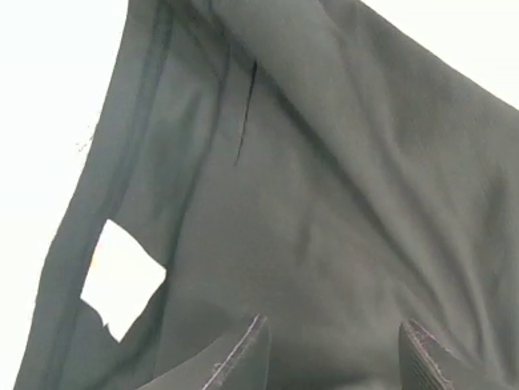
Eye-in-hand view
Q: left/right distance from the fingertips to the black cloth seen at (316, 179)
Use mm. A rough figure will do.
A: left: 5 millimetres
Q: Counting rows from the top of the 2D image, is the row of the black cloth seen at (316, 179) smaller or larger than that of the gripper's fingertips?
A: smaller
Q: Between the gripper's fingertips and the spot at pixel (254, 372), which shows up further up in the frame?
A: the gripper's fingertips
